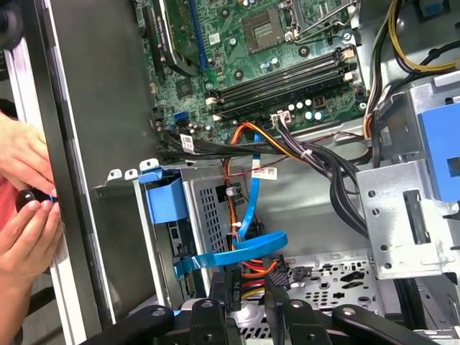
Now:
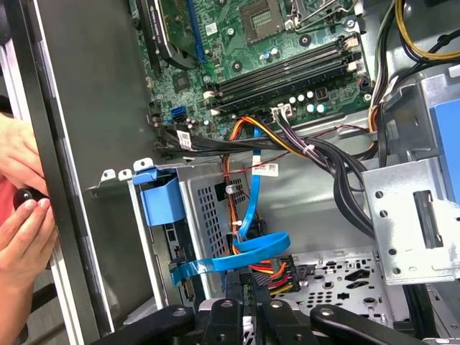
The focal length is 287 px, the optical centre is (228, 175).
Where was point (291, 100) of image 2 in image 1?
[290, 108]
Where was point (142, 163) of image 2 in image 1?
[148, 163]
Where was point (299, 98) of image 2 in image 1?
[297, 105]
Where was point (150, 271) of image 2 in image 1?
[153, 267]
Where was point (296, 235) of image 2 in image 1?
[293, 238]
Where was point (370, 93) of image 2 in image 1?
[365, 102]
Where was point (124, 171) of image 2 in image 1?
[130, 171]
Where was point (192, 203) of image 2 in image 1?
[194, 203]
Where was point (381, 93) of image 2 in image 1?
[375, 101]
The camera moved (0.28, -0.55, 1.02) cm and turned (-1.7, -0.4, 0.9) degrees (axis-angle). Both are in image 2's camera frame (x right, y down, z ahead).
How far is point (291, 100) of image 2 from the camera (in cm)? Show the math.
Match in image 1: (290, 108)
Lens distortion: small
With the camera's turn undone = (290, 108) rotated by (1.7, 0.4, -0.9) degrees = (291, 98)
Parallax in y = 98 - 100 = -2 px, too small to triangulate
Depth ~ 28.6 cm
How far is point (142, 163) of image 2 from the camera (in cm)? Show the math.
Match in image 1: (148, 163)
Lens distortion: small
With the camera's turn undone = (148, 163) rotated by (1.7, 0.4, -0.9) degrees = (150, 156)
Parallax in x = 150 - 142 = 8 px, too small to triangulate
Depth ~ 20.4 cm
